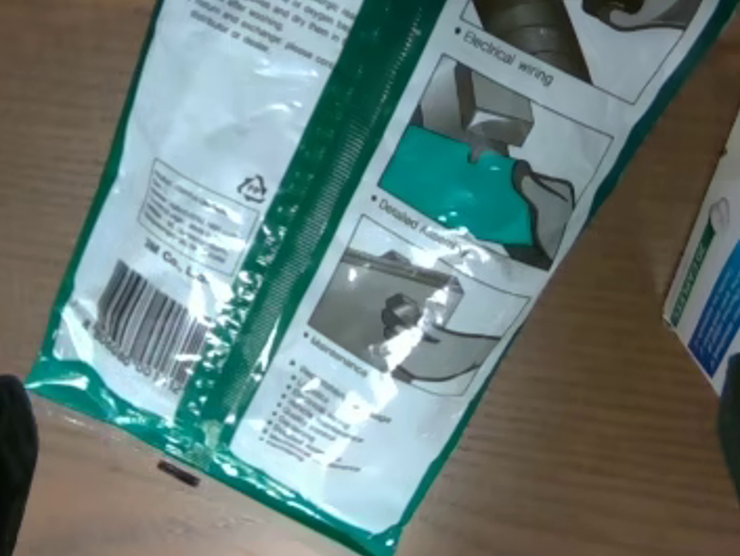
end effector move to the packet at (378,137) (L/R, U/D, F/B) - right: 4 millimeters, up: 7 millimeters and forward: 94 millimeters
the barcode at (149,330) depth (from camera) - 210 millimeters
the barcode at (149,330) left/right of gripper - left
